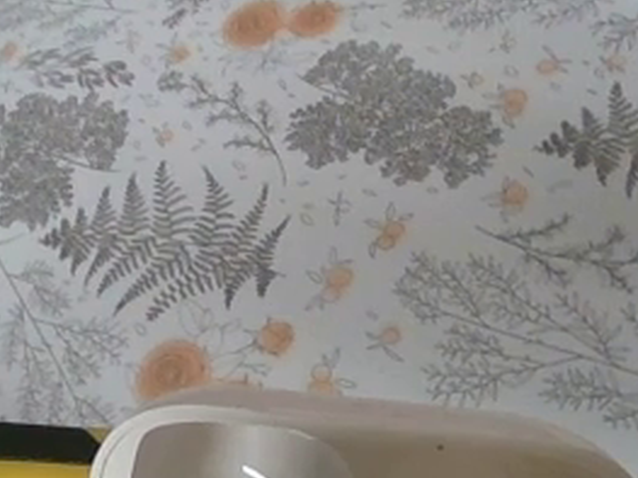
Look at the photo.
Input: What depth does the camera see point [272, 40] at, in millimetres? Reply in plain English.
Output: The camera is separated from point [272, 40] by 588 millimetres.
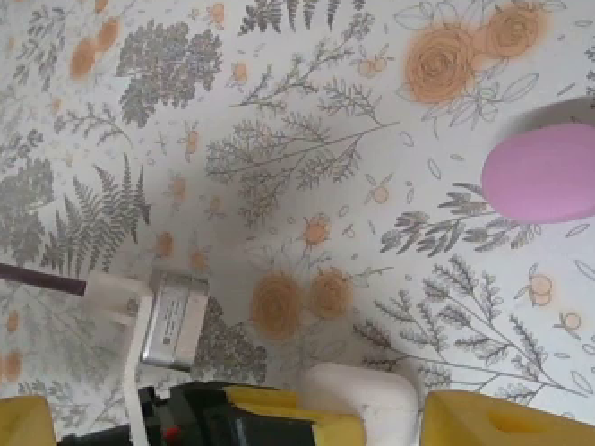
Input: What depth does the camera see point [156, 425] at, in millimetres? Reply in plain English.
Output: The camera is separated from point [156, 425] by 307 millimetres.
